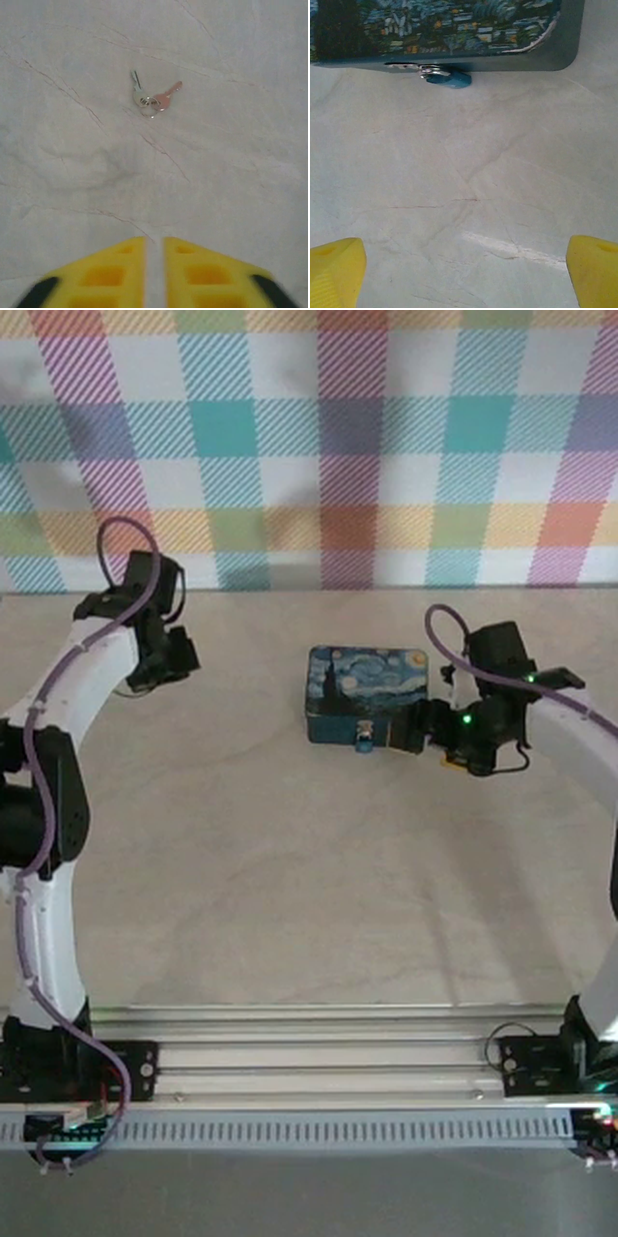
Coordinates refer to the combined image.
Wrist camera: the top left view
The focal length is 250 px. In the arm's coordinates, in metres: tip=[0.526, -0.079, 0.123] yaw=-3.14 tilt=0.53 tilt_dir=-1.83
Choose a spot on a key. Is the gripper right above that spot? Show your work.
Key: at (135, 85)
Spot straight below the gripper: (133, 208)
Gap right in the image ≈ 0.001 m
Gap up in the image ≈ 0.094 m
Image right, in the arm's axes = (cos(yaw), sin(yaw)) = (cos(-3.14), sin(-3.14)) = (-1.000, -0.002)
Image up, in the arm's axes = (-sin(yaw), cos(yaw)) = (0.002, -1.000)
Move = gap right * image right + gap up * image up = 0.001 * (-1.000, -0.002) + 0.094 * (0.002, -1.000) = (-0.001, -0.094) m
Target = tip + move = (0.526, -0.079) + (-0.001, -0.094) = (0.525, -0.173) m
Distance to move = sqrt((-0.001)^2 + (-0.094)^2) = 0.094 m
Lined up (within 0.02 m)? 0.094 >= 0.02, so no
